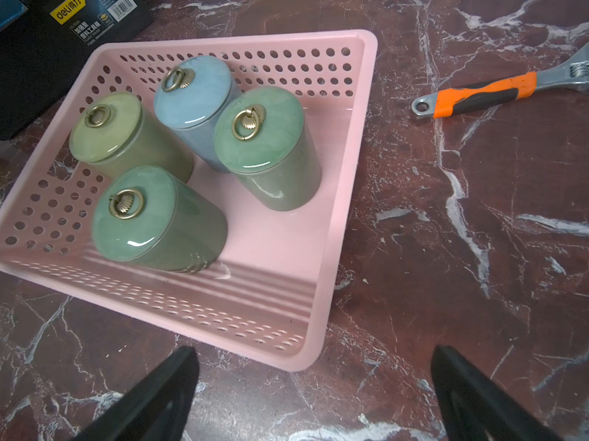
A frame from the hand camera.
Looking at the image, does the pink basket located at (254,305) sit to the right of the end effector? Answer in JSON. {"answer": false}
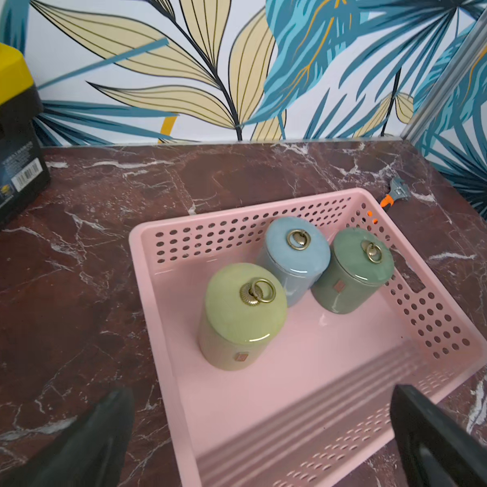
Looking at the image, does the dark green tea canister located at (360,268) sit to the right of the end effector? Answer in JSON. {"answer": true}
